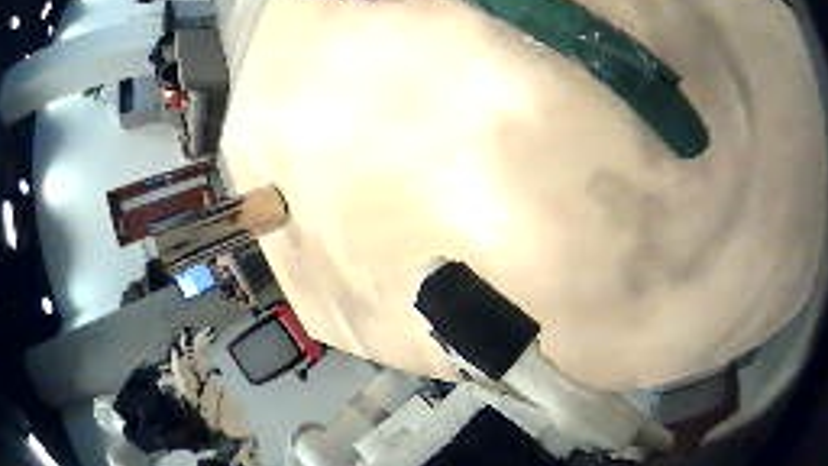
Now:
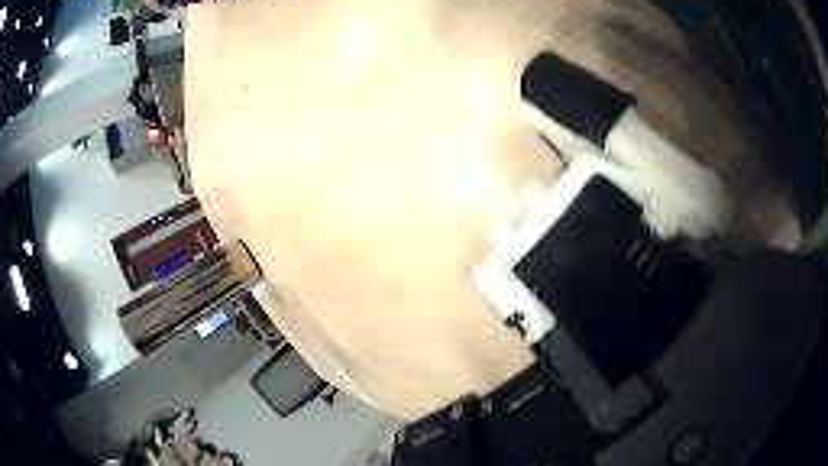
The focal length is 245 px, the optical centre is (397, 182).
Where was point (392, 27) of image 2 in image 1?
[458, 50]
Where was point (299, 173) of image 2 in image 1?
[373, 121]
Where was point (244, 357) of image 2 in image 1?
[222, 324]
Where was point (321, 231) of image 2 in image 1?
[378, 163]
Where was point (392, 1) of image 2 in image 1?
[461, 37]
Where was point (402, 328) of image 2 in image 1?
[422, 238]
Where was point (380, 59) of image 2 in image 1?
[448, 63]
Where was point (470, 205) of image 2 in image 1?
[482, 139]
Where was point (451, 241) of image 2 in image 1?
[469, 161]
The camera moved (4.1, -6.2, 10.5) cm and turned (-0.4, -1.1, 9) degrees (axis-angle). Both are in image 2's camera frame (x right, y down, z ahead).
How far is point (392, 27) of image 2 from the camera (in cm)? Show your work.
In image 1: (458, 50)
Lens distortion: too large to triangulate
Estimated depth ≈ 9.4 cm
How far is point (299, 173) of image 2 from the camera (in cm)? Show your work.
In image 1: (373, 121)
Lens distortion: small
Corrected for the turn = (373, 121) rotated by (0.4, 1.1, -9) degrees = (368, 123)
Parallax in x = 368 - 299 = 69 px
Pixels from centre = 368 - 397 = -29 px
Depth = (focal length * move right - pixels from centre * move ahead) / parallax = (245 * 4.1 - (-29) * 10.5) / 69 = (1004.5 - (-304.5)) / 69 = 1309 / 69 = 19.0 cm
